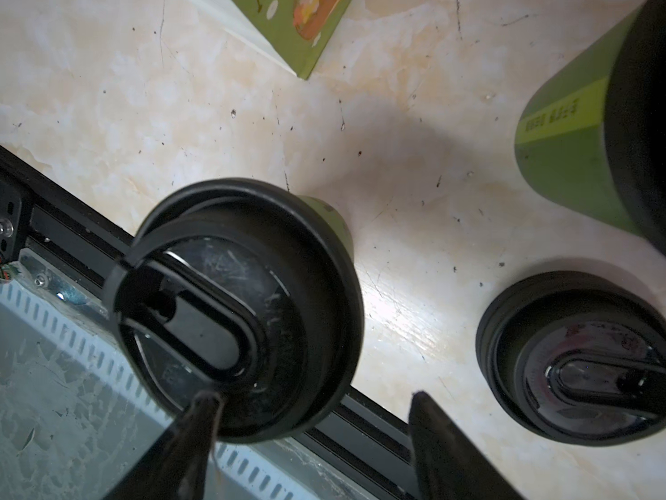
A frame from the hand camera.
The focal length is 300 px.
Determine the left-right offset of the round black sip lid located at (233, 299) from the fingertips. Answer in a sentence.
It's 2.1 centimetres left.
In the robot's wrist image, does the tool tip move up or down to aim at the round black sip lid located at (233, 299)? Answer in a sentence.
It's up.
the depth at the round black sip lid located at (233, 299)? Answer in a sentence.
The depth is 8.8 centimetres.
